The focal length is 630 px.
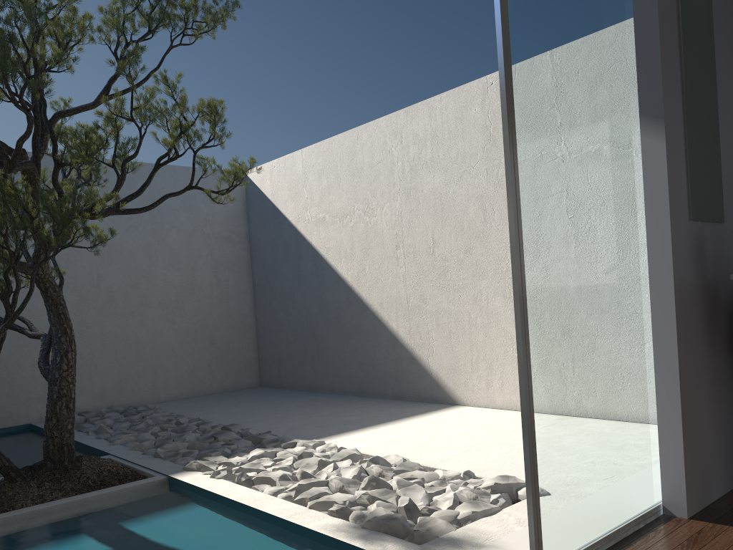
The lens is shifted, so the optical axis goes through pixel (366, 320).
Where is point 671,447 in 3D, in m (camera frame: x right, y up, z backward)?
(1.25, -0.52, -2.59)

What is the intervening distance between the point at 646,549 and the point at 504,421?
8.21 ft

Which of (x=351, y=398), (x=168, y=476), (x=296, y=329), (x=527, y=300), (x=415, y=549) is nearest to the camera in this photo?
(x=527, y=300)

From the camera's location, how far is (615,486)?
2421mm

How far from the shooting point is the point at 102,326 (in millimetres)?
6887

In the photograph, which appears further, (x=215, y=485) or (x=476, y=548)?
(x=215, y=485)

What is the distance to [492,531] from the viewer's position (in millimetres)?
2595

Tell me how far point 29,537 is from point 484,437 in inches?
108

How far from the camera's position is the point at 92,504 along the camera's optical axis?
11.7 ft

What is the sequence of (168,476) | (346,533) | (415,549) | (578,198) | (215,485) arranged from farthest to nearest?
(168,476)
(215,485)
(346,533)
(415,549)
(578,198)

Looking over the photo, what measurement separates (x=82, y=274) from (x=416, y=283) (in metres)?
3.60

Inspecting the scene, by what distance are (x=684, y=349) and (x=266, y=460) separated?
2511 millimetres

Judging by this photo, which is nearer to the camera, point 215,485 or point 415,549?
point 415,549

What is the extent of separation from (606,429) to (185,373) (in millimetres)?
5958

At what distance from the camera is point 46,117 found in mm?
3374

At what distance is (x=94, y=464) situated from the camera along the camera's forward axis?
3.98 meters

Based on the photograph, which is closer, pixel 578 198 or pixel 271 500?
pixel 578 198

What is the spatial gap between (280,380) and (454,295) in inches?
120

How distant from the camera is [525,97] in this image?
2.09m

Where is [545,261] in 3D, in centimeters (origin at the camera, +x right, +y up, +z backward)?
(61, 20, -215)

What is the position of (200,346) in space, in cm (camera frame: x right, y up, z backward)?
(-201, -30, -763)

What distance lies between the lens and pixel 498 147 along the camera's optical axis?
514cm

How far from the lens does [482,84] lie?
5.22m
